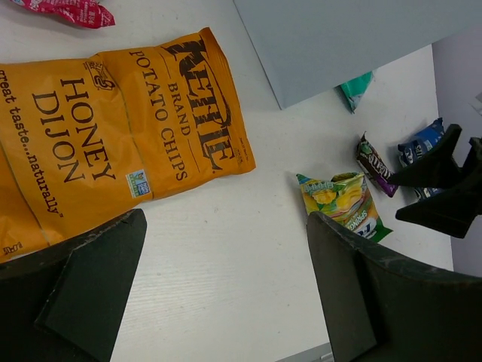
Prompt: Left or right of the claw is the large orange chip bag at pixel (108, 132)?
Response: left

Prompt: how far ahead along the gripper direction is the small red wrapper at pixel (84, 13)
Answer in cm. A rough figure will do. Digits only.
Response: 21

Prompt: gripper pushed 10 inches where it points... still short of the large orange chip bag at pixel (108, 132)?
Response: No

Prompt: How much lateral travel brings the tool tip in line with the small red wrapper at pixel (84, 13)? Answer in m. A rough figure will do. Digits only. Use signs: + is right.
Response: -0.14

